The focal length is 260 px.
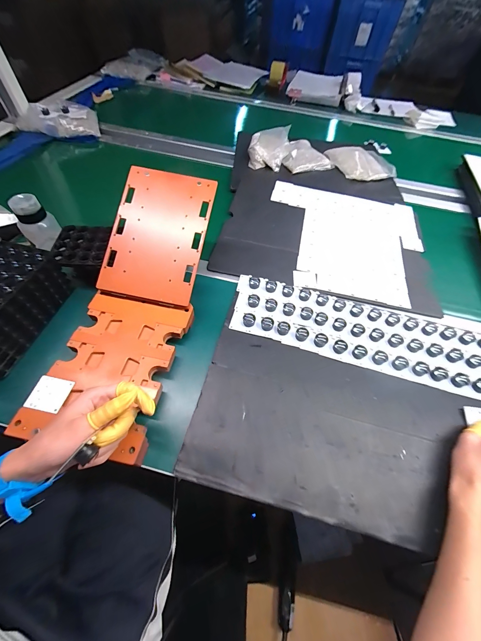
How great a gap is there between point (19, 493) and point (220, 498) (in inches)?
24.28

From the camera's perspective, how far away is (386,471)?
354mm

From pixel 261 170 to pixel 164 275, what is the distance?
1.716ft

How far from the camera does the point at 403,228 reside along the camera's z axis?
65.1 cm

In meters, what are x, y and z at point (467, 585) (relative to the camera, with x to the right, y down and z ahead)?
(0.222, 0.260, 0.252)

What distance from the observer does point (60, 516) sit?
16.49 inches

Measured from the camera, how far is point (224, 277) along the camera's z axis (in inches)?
21.09

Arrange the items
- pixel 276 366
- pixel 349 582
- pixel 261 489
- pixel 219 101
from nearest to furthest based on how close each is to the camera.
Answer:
1. pixel 261 489
2. pixel 276 366
3. pixel 349 582
4. pixel 219 101

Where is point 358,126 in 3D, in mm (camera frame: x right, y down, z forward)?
(516, -850, 1125)

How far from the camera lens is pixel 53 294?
45.7cm

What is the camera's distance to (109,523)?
40.1cm

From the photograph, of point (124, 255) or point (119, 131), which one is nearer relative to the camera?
point (124, 255)

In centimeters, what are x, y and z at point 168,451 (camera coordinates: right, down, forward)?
(-9.9, 18.1, 35.4)

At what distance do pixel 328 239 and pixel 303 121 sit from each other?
0.84 metres

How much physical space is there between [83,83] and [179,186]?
107.2 centimetres

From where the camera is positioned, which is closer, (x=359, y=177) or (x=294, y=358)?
(x=294, y=358)

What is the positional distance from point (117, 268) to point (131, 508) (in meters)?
0.40

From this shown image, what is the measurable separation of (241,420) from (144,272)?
29.0 centimetres

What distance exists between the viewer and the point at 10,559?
38.3 centimetres

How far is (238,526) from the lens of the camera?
69.7 cm

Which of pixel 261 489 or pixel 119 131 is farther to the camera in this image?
pixel 119 131

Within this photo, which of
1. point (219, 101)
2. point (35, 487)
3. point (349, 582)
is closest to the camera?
point (35, 487)

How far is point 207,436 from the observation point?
36.7 centimetres
